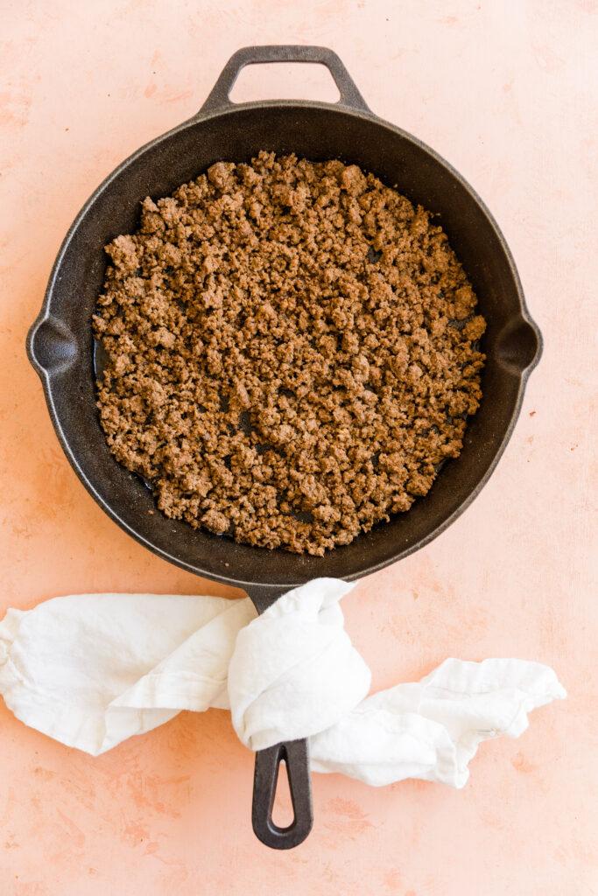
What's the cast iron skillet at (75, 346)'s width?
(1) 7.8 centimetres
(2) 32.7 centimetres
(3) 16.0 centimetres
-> 2
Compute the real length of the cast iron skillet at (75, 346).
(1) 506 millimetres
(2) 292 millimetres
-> 1
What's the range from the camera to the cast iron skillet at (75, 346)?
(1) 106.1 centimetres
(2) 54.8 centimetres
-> 2
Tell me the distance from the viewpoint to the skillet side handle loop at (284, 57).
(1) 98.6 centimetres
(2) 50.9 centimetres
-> 2
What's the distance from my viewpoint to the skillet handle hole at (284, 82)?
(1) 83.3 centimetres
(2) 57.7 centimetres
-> 2
